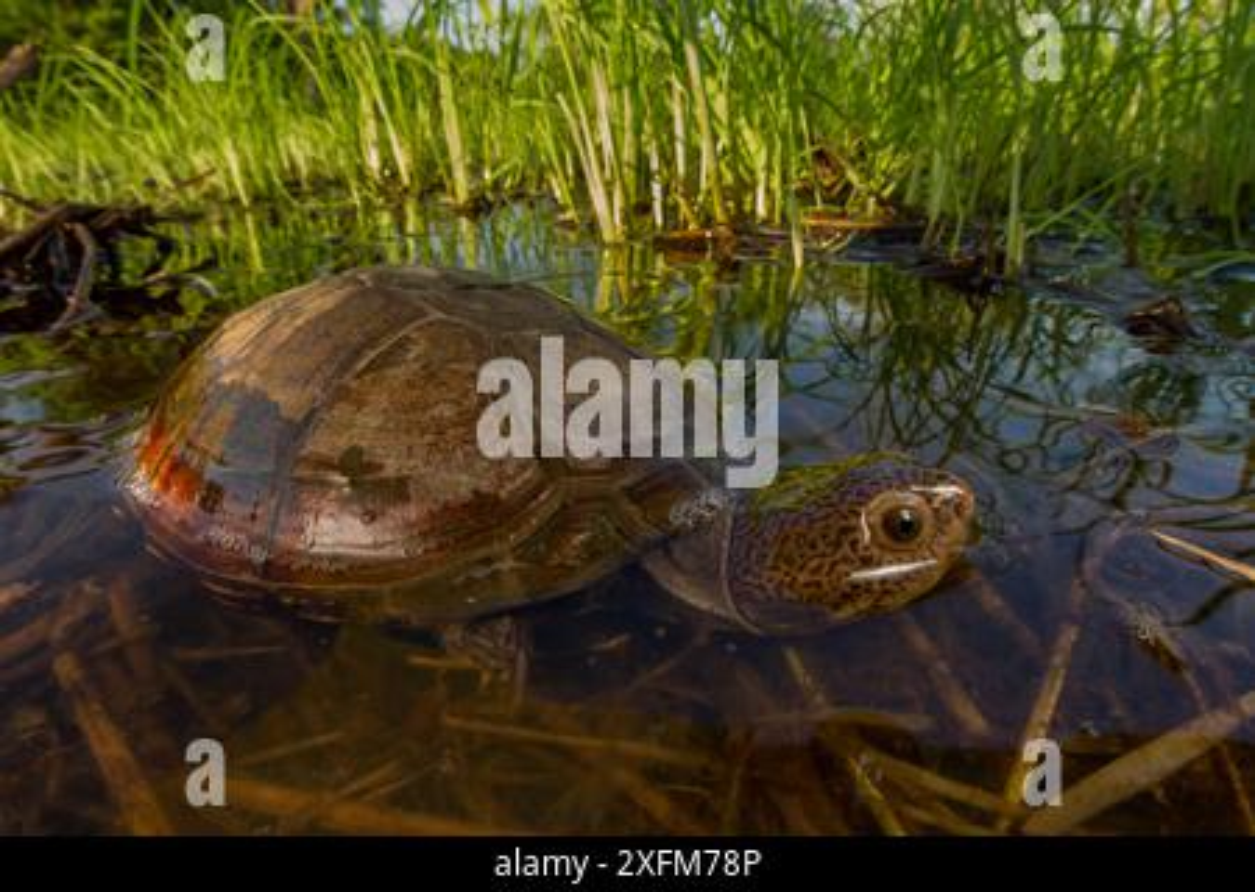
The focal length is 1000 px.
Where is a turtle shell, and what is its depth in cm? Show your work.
Location: (389, 452)
Opposite edges: (143, 436), (701, 480)
Span in pixels = sqrt((701 - 143)**2 + (480 - 436)**2) = 560 px
Real span ~ 11.5 cm
Depth = focal length * real span / span in pixels = 1000 * 11.5 / 560 = 20.5 cm
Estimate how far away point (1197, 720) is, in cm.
15.8
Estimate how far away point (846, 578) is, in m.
0.19
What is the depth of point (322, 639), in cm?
18.8
